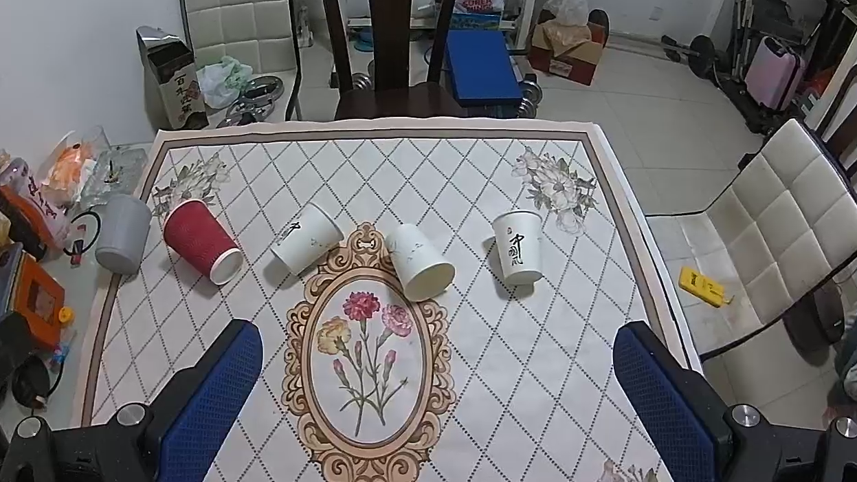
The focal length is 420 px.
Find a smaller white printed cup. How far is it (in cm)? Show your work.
Pixel: (423, 270)
Opposite edges: (390, 234), (439, 293)
Apparent size = √((439 - 390)² + (293 - 234)²) = 77 px
Real size ≈ 10.4 cm
Depth = focal length × real size / apparent size = 420 × 10.4 / 77 = 56.7 cm
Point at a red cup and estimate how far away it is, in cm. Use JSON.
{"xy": [193, 233], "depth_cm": 52.9}
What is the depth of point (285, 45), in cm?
137.2
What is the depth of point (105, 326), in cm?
48.8
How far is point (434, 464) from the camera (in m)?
0.44
